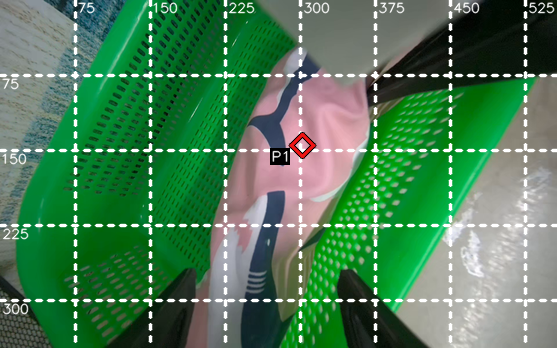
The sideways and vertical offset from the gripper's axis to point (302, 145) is 0.6 in to the right and 2.0 in up.
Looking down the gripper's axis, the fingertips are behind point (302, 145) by 1.5 in.
